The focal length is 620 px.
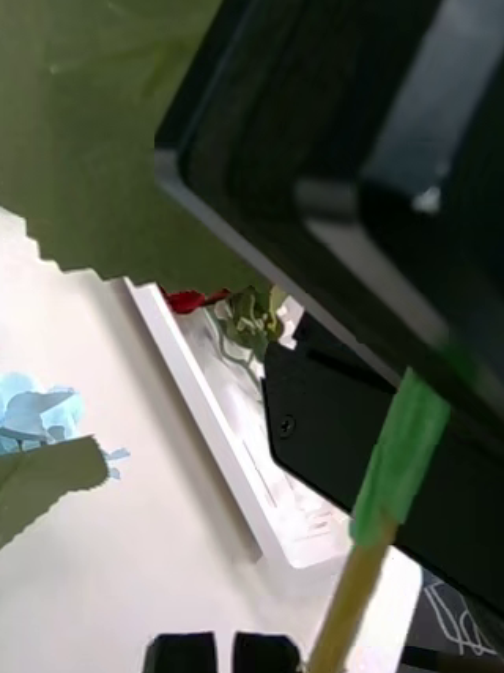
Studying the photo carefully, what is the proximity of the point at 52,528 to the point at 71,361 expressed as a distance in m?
0.133

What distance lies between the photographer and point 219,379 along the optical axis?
0.629m

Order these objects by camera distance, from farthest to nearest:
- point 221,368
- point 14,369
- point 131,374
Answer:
1. point 221,368
2. point 131,374
3. point 14,369

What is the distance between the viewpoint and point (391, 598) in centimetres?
76.1

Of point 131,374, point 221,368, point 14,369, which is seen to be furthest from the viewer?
point 221,368

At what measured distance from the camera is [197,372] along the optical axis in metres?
0.537

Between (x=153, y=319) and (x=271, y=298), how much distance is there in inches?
4.99

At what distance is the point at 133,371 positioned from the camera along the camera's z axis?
529 mm

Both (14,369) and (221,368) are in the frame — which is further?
(221,368)

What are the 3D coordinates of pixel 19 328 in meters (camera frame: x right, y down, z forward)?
(-0.168, -0.006, 0.440)

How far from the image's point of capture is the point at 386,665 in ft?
2.233

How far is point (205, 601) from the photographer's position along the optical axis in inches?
18.93

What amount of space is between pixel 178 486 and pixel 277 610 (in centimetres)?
15.5

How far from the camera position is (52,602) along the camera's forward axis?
1.204 ft

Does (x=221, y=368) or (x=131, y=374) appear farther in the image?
(x=221, y=368)

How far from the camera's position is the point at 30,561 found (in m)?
0.366

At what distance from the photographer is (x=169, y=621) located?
0.439 m

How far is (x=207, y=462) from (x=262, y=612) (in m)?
0.138

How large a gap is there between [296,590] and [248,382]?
0.708 ft

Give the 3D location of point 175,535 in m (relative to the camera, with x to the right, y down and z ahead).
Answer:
(-0.061, 0.157, 0.485)

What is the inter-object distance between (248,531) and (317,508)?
118mm

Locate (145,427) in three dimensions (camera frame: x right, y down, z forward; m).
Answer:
(-0.088, 0.076, 0.509)
